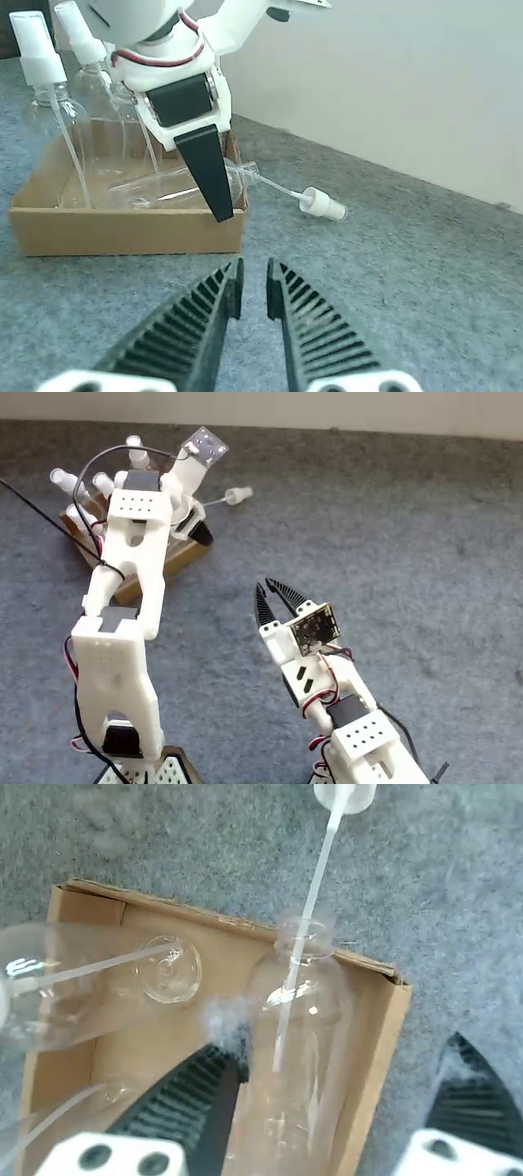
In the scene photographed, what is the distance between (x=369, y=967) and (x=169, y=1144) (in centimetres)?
8.4

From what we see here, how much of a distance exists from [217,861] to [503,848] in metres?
0.122

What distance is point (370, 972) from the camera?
6.36 inches

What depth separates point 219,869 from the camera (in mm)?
180

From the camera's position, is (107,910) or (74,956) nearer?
(74,956)

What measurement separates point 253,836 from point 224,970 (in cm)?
6.5

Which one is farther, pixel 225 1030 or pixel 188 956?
pixel 188 956

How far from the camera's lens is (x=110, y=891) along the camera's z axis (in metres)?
0.156

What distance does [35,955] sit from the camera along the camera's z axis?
0.366ft

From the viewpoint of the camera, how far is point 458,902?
0.152 metres

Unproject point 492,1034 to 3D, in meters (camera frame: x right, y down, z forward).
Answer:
(0.096, 0.023, 0.154)

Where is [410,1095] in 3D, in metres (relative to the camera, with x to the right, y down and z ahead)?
(0.067, 0.052, 0.166)

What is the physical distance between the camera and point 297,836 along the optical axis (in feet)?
0.550

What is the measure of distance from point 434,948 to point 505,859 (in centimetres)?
4.3

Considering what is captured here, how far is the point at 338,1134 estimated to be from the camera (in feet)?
0.501

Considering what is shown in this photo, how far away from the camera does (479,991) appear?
15.4cm

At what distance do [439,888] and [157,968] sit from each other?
136 mm

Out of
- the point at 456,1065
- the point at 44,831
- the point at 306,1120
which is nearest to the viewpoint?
the point at 456,1065

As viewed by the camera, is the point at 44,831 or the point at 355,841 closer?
the point at 355,841

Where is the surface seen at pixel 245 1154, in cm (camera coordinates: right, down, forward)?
(-0.8, 8.6, 18.1)

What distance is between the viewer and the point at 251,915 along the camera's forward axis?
0.584 feet

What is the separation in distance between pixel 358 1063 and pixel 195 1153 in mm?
90

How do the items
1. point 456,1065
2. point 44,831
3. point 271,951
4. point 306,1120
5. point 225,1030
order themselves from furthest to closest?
1. point 44,831
2. point 271,951
3. point 306,1120
4. point 225,1030
5. point 456,1065
